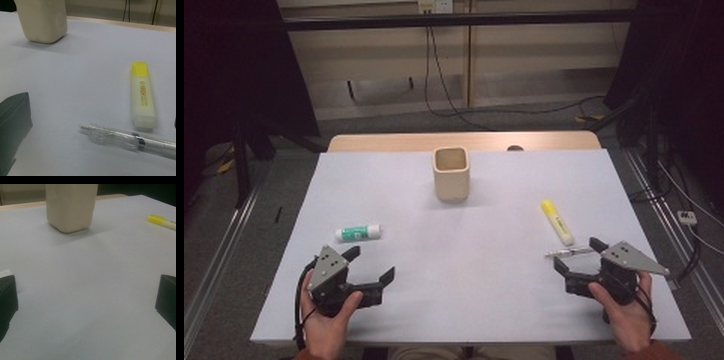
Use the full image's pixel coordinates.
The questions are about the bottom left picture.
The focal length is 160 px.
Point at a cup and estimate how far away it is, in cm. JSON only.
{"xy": [72, 206], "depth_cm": 28.8}
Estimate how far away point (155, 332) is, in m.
0.18
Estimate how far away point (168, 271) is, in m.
0.26
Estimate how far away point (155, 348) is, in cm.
16.1
